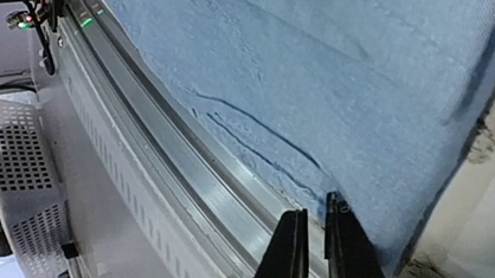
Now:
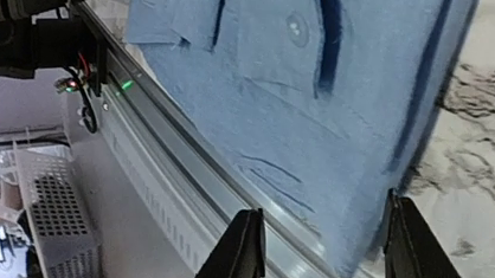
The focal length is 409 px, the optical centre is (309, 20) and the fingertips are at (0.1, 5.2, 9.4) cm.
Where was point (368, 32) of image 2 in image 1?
out of view
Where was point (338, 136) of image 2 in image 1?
[347, 57]
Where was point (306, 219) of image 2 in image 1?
[283, 190]
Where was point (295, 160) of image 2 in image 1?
[273, 101]
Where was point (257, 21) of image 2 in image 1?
out of view
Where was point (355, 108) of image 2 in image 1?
out of view
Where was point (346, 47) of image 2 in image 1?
out of view
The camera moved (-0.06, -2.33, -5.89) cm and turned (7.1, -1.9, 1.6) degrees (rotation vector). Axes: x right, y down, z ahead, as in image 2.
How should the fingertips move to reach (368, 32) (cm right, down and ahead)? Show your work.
In image 1: out of view, so can't triangulate
Estimated depth ≈ 12.5 cm
Right of the camera = (x - centre x) · depth / focal length = (368 - 309) · 12.5 / 409 = 1.8 cm
Down from the camera = (y - centre y) · depth / focal length = (32 - 20) · 12.5 / 409 = 0.4 cm
From the fingertips = (right, down, depth) - fingertips = (1.8, 0.4, 12.5) - (0.1, 5.2, 9.4) = (1.7, -4.8, 3.1) cm
Would closing now pinch that exact spot? no
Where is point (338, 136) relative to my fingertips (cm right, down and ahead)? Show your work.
In image 1: (347, 57)
Lens distortion: too large to triangulate
Estimated depth ≈ 13.8 cm
Right of the camera = (x - centre x) · depth / focal length = (338 - 309) · 13.8 / 409 = 1.0 cm
Down from the camera = (y - centre y) · depth / focal length = (136 - 20) · 13.8 / 409 = 3.9 cm
From the fingertips = (right, down, depth) - fingertips = (1.0, 3.9, 13.8) - (0.1, 5.2, 9.4) = (0.9, -1.3, 4.4) cm
Would closing now pinch that exact spot? no
